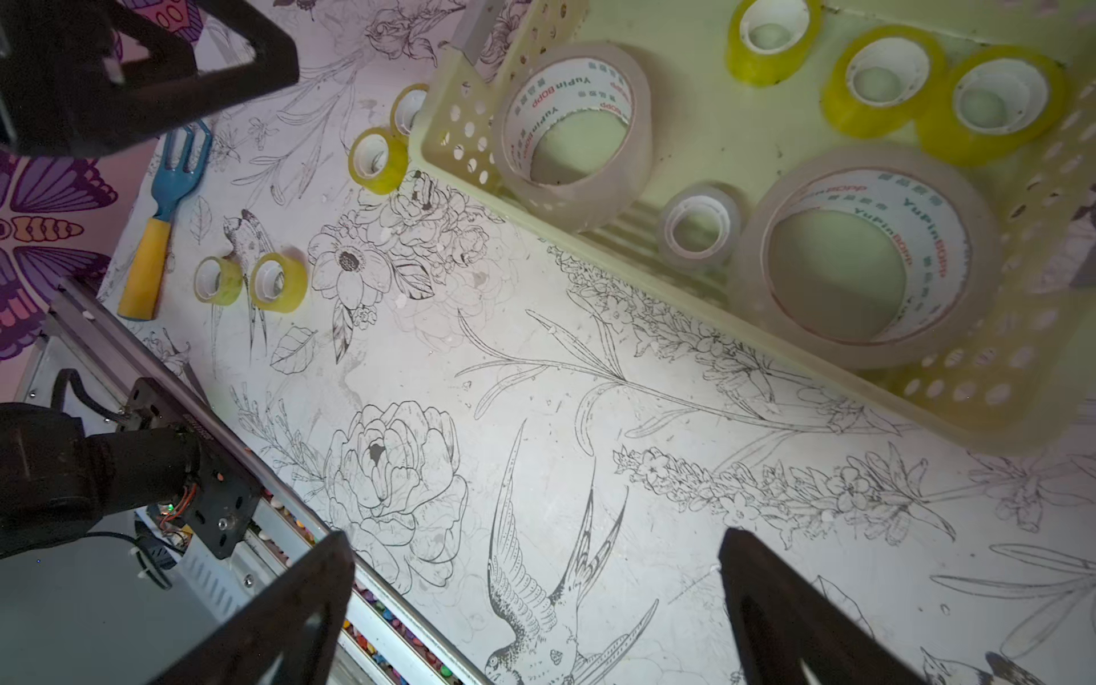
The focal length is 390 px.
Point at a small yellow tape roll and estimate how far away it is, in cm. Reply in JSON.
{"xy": [892, 65], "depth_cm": 21.3}
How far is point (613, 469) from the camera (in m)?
0.248
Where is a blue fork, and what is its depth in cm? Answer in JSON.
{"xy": [177, 179], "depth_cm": 40.9}
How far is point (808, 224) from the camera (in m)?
0.223
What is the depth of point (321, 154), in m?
0.356
